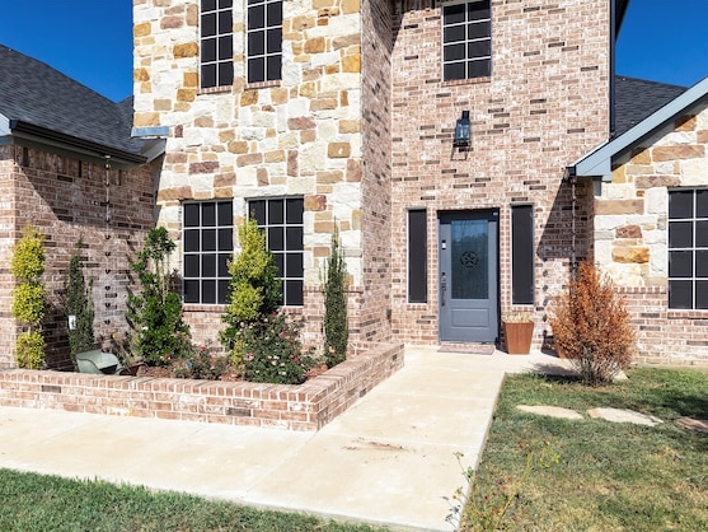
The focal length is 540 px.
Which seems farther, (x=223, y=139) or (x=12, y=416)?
(x=223, y=139)

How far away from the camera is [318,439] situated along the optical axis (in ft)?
15.4

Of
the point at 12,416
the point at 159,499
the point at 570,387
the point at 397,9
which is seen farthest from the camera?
the point at 397,9

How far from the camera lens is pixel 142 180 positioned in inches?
358

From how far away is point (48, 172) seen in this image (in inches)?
293

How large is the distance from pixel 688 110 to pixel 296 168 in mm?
5803

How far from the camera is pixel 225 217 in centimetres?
897

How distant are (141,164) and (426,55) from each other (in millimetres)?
5389

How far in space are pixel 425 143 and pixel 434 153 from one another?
0.26m

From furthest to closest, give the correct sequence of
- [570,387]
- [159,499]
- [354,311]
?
[354,311]
[570,387]
[159,499]

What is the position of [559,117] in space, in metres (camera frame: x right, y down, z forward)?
(3.49, -2.51, 9.23)

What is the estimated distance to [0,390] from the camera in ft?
19.2

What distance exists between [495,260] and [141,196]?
6266 mm

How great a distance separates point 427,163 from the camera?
32.4 ft

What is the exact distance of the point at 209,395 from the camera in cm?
520

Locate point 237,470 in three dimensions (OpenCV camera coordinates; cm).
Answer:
(-88, 153, 399)

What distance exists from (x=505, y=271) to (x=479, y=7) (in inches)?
186

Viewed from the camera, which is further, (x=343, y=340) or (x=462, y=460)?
(x=343, y=340)

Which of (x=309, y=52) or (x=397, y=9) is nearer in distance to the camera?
(x=309, y=52)

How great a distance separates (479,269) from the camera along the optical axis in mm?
9791

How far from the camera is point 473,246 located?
32.2 ft

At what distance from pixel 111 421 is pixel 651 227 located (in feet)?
25.5

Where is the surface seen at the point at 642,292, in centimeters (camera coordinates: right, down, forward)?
(437, 40, 827)
